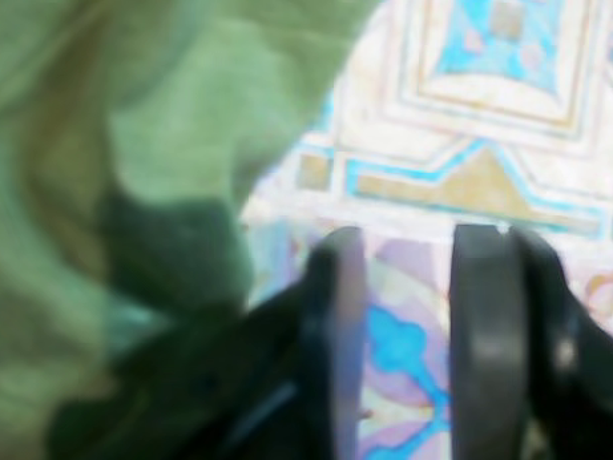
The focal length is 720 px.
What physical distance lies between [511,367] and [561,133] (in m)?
0.087

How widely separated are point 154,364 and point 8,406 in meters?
0.027

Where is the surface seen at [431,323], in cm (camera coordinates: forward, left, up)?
(16.3, -2.9, -2.2)

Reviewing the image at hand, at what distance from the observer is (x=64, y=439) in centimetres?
14.0

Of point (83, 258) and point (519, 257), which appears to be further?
point (83, 258)

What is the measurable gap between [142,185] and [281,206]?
0.033m

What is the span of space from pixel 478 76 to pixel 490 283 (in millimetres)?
74

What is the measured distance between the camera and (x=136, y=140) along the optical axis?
0.137 m

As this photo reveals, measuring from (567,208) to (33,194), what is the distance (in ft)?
0.360

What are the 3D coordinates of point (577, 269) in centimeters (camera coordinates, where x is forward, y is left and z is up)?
(16.4, -6.5, -0.9)

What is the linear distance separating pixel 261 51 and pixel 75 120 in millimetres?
37

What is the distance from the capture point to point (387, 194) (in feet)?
0.520

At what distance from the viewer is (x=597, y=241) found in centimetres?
16.4

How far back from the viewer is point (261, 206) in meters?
0.157

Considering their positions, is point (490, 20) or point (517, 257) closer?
point (517, 257)

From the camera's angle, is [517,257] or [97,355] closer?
[517,257]

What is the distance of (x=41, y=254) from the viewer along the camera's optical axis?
0.450 feet

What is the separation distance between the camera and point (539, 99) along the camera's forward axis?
0.158 meters

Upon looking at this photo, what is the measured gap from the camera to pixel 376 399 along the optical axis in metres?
0.165

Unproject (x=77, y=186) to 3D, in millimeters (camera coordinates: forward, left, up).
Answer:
(137, 39, 7)

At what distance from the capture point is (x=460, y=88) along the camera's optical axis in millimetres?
156
